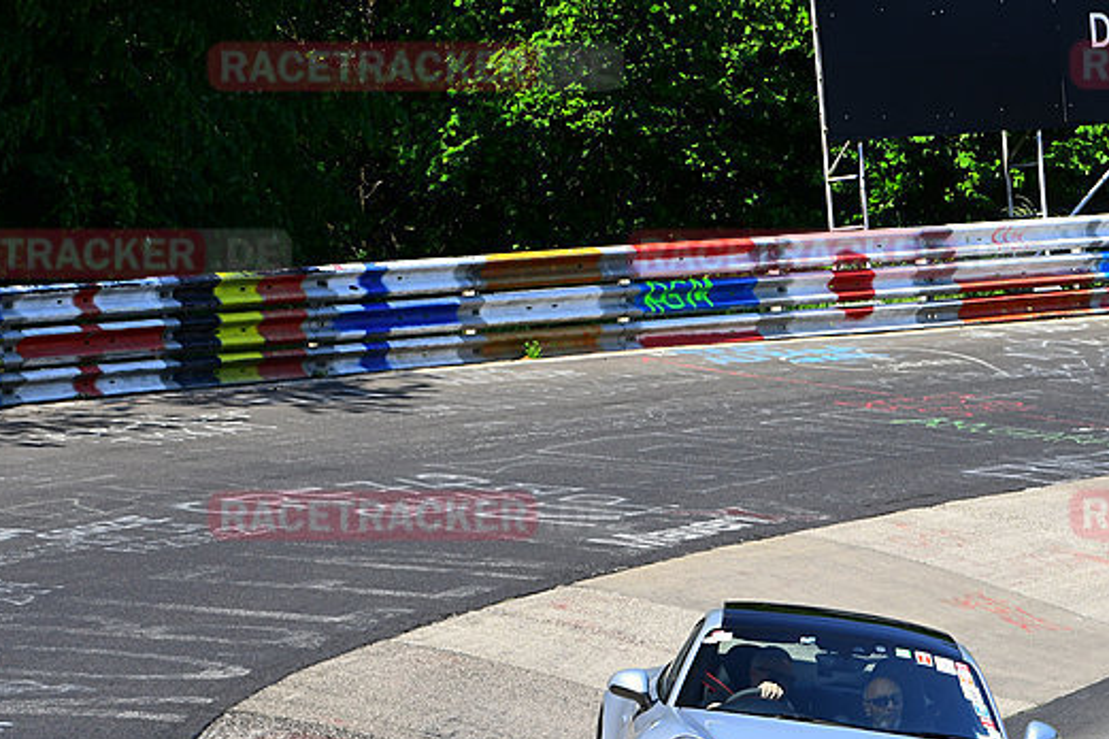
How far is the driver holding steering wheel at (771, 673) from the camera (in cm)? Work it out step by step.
Opposite edges: (771, 646), (771, 700)
Physical size ≈ 24.9 cm
Apparent size = 700 - 646 = 54 px
Focal length ≈ 4160 px
Depth = focal length * physical size / apparent size = 4160 * 24.9 / 54 = 1918.2 cm
